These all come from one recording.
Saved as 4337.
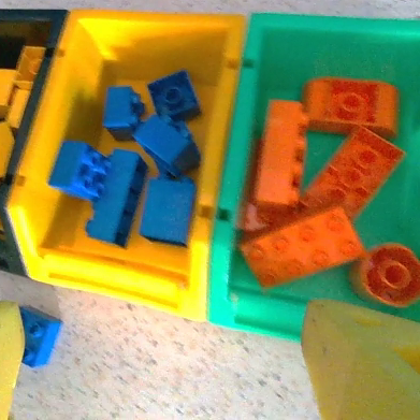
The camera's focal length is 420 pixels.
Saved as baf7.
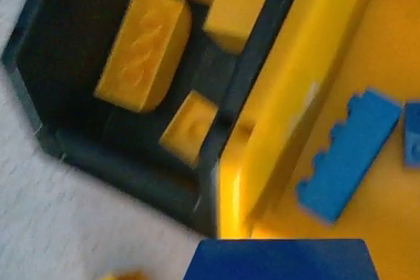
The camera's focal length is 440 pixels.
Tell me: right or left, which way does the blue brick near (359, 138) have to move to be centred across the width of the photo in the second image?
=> left
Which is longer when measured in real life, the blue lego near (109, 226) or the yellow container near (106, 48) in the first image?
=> yellow container
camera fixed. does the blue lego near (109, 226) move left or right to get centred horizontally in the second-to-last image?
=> right
